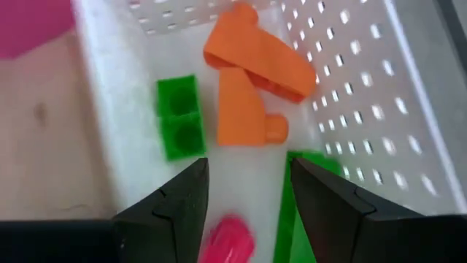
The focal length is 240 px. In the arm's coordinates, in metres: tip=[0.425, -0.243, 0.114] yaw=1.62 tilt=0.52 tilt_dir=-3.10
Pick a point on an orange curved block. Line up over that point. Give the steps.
Orange curved block: at (242, 47)
Where the gripper would land: (244, 169)
Offset right in the picture ≈ -0.002 m
Offset up in the picture ≈ 0.100 m
Picture right, in the arm's axes = (cos(yaw), sin(yaw)) = (cos(1.62), sin(1.62)) = (-0.049, 0.999)
Picture up, in the arm's axes = (-sin(yaw), cos(yaw)) = (-0.999, -0.049)
Move = offset right × picture right + offset up × picture up = -0.002 × (-0.049, 0.999) + 0.100 × (-0.999, -0.049) = (-0.100, -0.007) m
Target = tip + move = (0.425, -0.243) + (-0.100, -0.007) = (0.325, -0.250) m
Distance to move = √((-0.100)² + (-0.007)²) = 0.100 m
Lined up already (within 0.02 m)? 0.100 ≥ 0.02, so no
